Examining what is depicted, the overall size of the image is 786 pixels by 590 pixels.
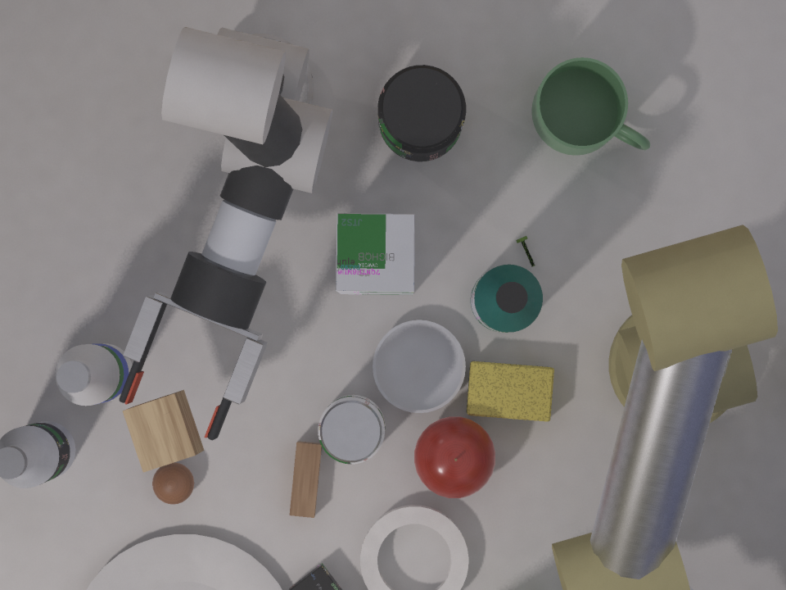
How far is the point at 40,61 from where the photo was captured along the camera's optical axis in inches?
92.57

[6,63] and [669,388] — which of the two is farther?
[6,63]

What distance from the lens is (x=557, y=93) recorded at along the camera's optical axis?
234.6cm

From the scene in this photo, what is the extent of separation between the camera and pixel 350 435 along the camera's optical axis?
7.312 feet

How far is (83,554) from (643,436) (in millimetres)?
633

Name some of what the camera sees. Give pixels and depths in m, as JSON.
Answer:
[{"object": "sponge", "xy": [510, 391], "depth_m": 2.311}]

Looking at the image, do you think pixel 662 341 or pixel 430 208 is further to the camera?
pixel 430 208

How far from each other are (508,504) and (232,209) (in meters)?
0.444

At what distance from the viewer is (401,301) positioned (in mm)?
2347

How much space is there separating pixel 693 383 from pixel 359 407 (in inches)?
14.58

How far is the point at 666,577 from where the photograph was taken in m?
2.132

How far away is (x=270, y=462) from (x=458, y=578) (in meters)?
0.228

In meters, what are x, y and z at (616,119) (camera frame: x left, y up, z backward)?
(-0.232, 0.182, -2.342)

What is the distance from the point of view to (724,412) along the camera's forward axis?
234.5 centimetres

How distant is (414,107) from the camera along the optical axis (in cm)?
221.5

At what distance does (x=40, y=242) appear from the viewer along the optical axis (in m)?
2.348

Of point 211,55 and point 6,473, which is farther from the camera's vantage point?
point 6,473

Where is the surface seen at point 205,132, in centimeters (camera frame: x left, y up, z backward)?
(19.5, 16.9, -235.0)
